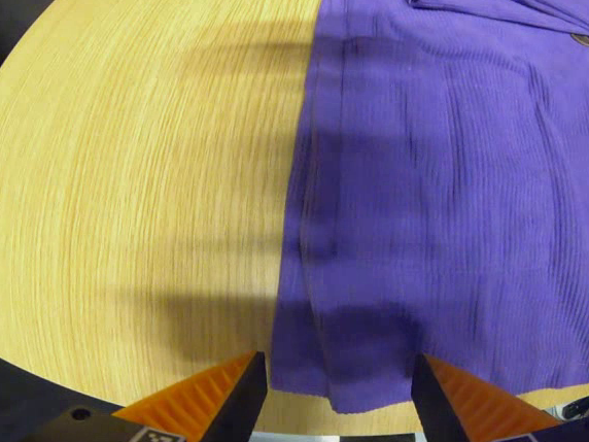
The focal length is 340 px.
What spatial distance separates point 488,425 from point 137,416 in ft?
0.379

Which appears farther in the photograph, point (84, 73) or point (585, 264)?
point (84, 73)

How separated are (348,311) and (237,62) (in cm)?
16.8

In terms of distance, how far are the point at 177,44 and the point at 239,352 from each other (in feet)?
0.704

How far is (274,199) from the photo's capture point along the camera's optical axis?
160 millimetres

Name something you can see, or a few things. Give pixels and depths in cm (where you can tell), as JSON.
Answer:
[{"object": "purple ribbed cardigan", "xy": [494, 196], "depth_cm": 14.5}, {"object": "button", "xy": [582, 40]}]

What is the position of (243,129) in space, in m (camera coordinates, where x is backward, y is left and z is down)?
(-0.167, 0.028, -0.055)

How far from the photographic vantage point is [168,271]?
0.516ft

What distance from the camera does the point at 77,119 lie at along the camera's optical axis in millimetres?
178

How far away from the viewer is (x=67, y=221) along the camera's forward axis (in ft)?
0.547

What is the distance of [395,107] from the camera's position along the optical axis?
0.517ft

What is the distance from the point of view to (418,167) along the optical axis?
0.151 m

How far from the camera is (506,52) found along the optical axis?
0.161 meters

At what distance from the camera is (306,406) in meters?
0.147

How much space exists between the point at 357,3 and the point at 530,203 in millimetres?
181

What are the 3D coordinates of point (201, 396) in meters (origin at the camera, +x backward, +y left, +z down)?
(-0.102, 0.037, 0.072)

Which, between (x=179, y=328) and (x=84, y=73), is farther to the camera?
(x=84, y=73)
